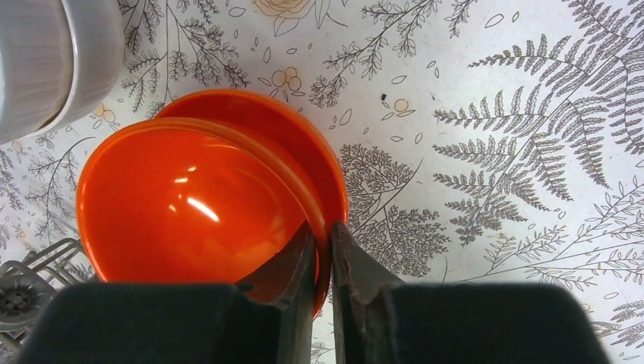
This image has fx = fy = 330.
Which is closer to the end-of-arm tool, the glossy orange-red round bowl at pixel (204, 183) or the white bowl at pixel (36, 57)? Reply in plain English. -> Weighing the glossy orange-red round bowl at pixel (204, 183) against the white bowl at pixel (36, 57), the one closer to the hand is the glossy orange-red round bowl.
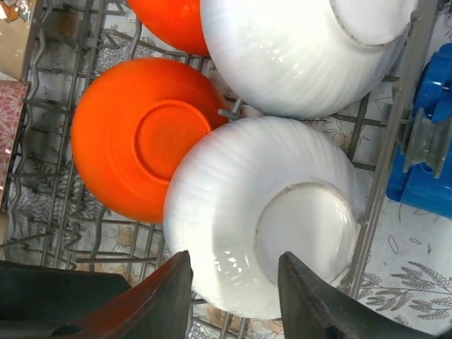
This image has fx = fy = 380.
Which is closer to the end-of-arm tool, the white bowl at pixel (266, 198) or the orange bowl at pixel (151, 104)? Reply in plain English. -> Weighing the white bowl at pixel (266, 198) against the orange bowl at pixel (151, 104), the one closer to the hand is the white bowl.
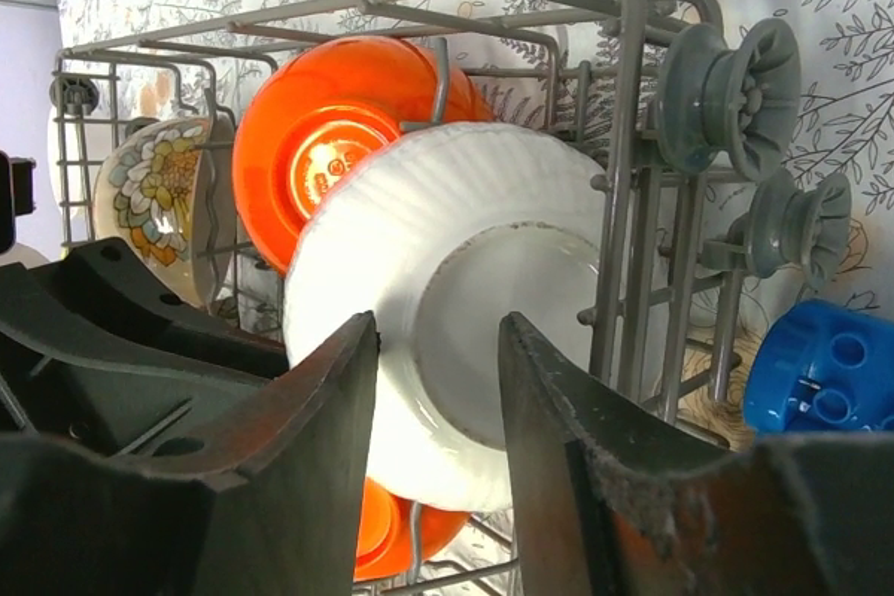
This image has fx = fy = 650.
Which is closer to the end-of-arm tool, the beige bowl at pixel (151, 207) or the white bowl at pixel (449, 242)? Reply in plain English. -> Weighing the beige bowl at pixel (151, 207) against the white bowl at pixel (449, 242), the one closer to the hand is the white bowl.
